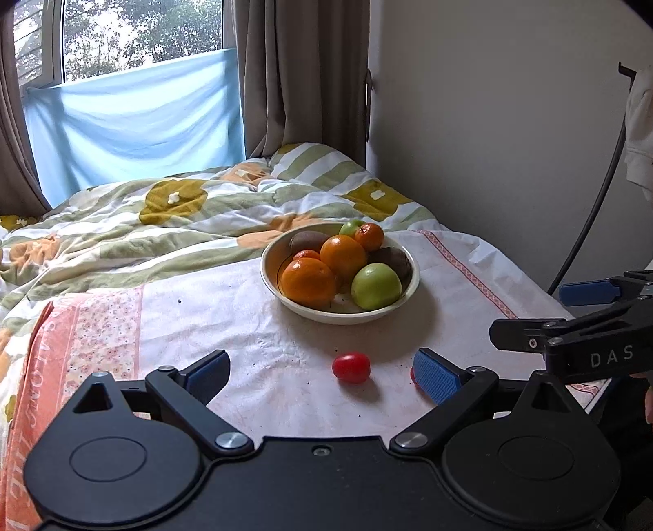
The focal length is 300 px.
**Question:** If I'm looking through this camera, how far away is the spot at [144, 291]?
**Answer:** I'd estimate 37.7 cm.

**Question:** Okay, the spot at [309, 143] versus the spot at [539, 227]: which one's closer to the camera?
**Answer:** Going with the spot at [539, 227].

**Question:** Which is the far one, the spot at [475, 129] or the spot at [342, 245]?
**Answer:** It would be the spot at [475, 129].

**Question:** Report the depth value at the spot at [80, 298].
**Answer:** 36.7 cm, roughly.

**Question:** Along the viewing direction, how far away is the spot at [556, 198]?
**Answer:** It's roughly 64.3 cm from the lens.

